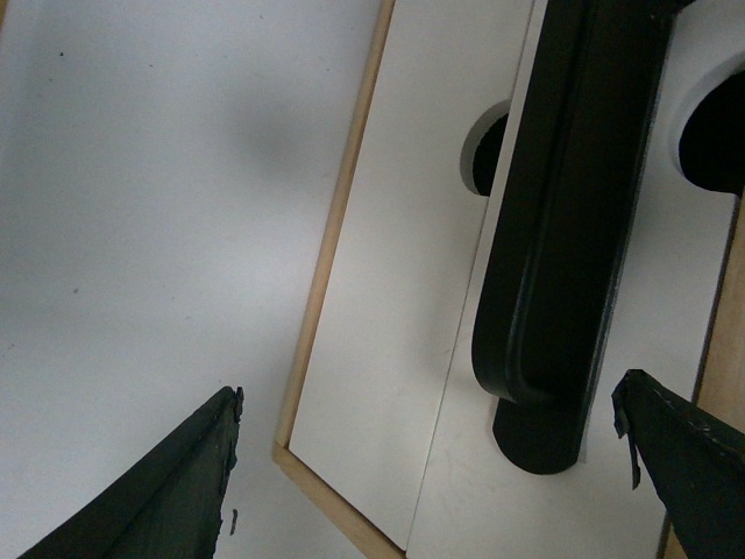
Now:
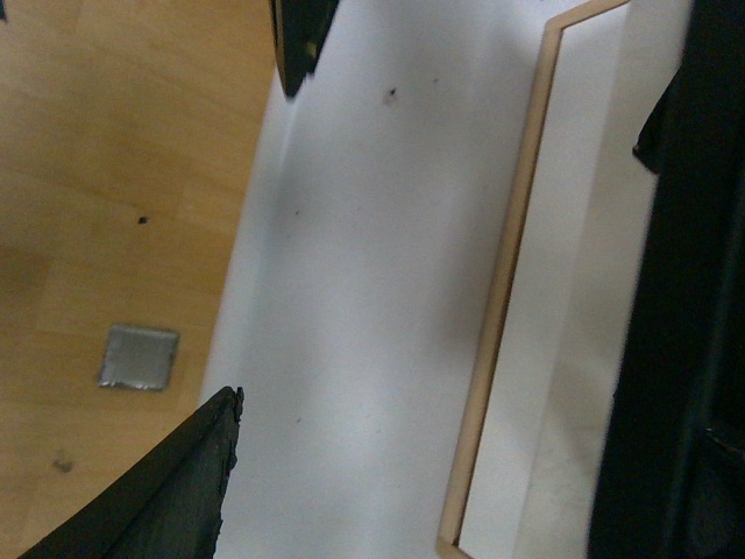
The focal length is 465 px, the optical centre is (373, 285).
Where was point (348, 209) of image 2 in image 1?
[136, 64]
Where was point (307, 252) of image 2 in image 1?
[80, 105]
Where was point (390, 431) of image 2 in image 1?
[202, 320]
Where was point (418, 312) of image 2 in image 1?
[235, 194]
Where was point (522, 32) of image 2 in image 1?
out of view
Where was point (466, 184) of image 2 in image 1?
[296, 61]
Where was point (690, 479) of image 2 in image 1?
on the gripper
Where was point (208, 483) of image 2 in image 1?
on the gripper
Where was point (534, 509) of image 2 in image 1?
[344, 396]
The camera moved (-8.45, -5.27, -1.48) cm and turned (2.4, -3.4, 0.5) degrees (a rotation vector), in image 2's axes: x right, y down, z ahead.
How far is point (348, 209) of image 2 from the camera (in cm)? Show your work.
Match in image 1: (136, 64)
Lens distortion: small
Without the rotation = (136, 64) rotated by (-2.4, 3.4, -0.5) degrees = (172, 95)
Parallax in x = 172 − 348 = -176 px
Pixels from centre = 172 − 373 = -201 px
Depth = (focal length × move right − pixels from centre × move ahead) / parallax = (465 × (-8.45) − (-201) × (-1.48)) / (-176) = (-3929.25 − 297.48) / (-176) = -4226.73 / (-176) = 24.0 cm
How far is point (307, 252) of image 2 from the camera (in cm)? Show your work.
Match in image 1: (80, 105)
Lens distortion: small
Without the rotation = (80, 105) rotated by (-2.4, 3.4, -0.5) degrees = (120, 135)
Parallax in x = 120 − 307 = -187 px
Pixels from centre = 120 − 373 = -253 px
Depth = (focal length × move right − pixels from centre × move ahead) / parallax = (465 × (-8.45) − (-253) × (-1.48)) / (-187) = (-3929.25 − 374.44) / (-187) = -4303.69 / (-187) = 23.0 cm
